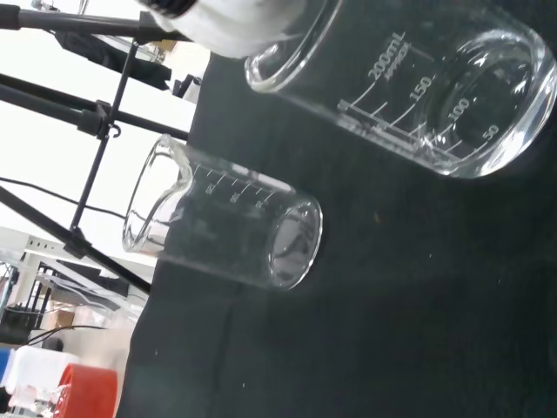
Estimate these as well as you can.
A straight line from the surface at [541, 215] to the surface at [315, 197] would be 16 cm long.
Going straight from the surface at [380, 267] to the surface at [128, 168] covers 198 cm.
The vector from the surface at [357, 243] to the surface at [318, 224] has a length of 4 cm.
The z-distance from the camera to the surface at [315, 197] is 33 cm.
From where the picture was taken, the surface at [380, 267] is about 25 cm away.
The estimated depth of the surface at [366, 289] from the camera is 26 cm.
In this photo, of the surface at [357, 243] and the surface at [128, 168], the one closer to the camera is the surface at [357, 243].
